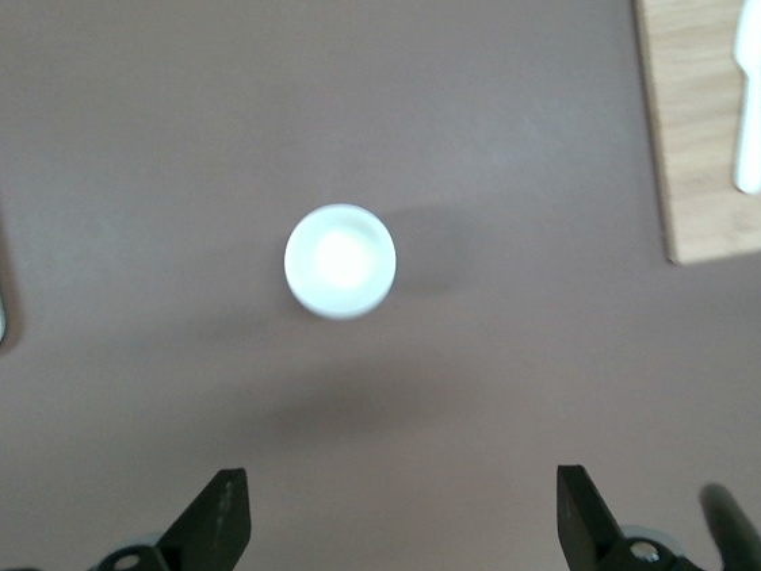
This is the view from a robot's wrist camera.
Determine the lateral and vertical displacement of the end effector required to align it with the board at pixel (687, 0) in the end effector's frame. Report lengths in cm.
You'd move 21.2 centimetres to the right and 25.4 centimetres up.

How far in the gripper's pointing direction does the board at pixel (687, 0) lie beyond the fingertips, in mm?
The board at pixel (687, 0): 277 millimetres.

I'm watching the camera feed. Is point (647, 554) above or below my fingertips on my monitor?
In the camera image, point (647, 554) is below the fingertips.

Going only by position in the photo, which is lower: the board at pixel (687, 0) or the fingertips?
The fingertips are lower in the photo.

